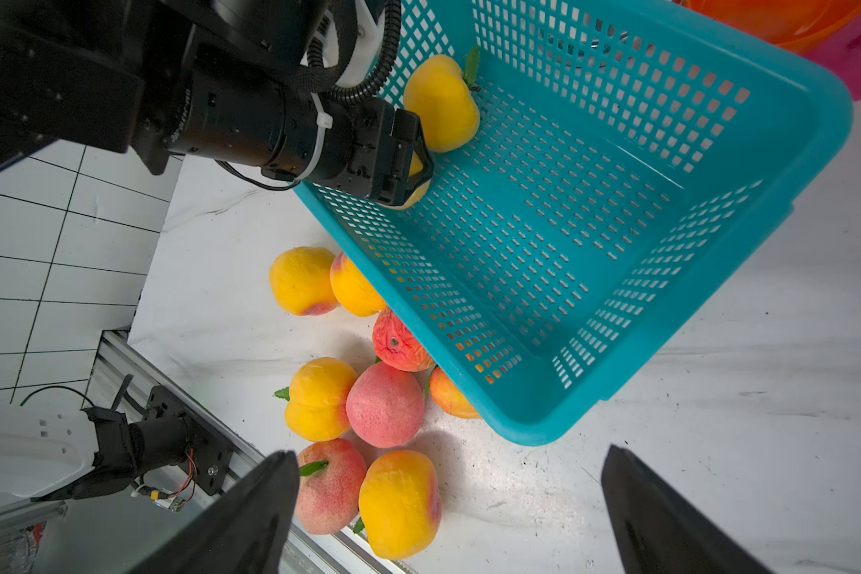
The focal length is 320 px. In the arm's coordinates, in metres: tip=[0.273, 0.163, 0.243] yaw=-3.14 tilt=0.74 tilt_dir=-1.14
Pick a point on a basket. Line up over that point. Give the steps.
Basket: pixel (696, 278)
Going straight down, the gripper lands at: (520, 406)
Error right in the image ≈ 0.103 m
Error up in the image ≈ 0.072 m
Image right, in the arm's axes = (cos(yaw), sin(yaw)) = (cos(-3.14), sin(-3.14)) = (-1.000, -0.002)
Image up, in the arm's axes = (-sin(yaw), cos(yaw)) = (0.002, -1.000)
Move = error right × image right + error up × image up = 0.103 × (-1.000, -0.002) + 0.072 × (0.002, -1.000) = (-0.103, -0.072) m
Target = tip + move = (0.273, 0.163) + (-0.103, -0.072) = (0.170, 0.091) m
Distance to move = √((-0.103)² + (-0.072)²) = 0.126 m
Already lined up (within 0.02 m)? 0.126 ≥ 0.02, so no
